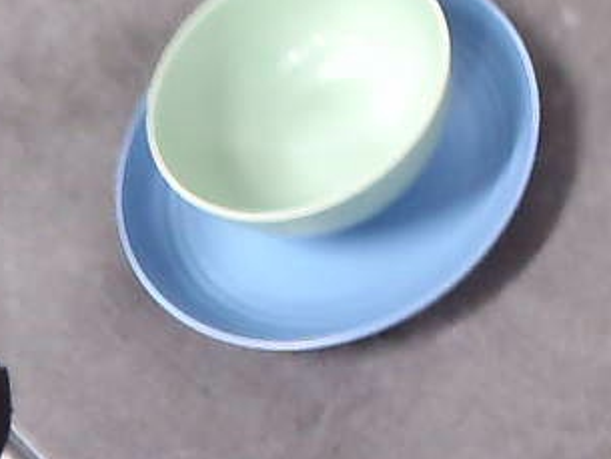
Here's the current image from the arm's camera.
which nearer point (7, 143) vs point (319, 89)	point (319, 89)
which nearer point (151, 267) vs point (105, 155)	point (151, 267)
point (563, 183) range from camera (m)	0.371
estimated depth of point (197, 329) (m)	0.376
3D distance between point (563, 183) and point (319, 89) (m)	0.124
